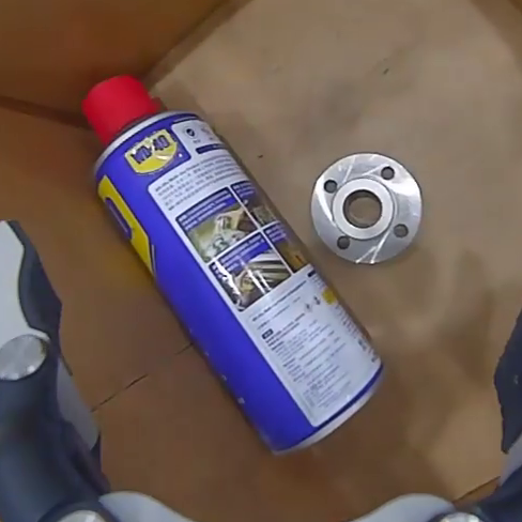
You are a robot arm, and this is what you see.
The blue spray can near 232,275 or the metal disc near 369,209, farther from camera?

The metal disc is more distant.

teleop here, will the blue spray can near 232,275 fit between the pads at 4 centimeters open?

No.

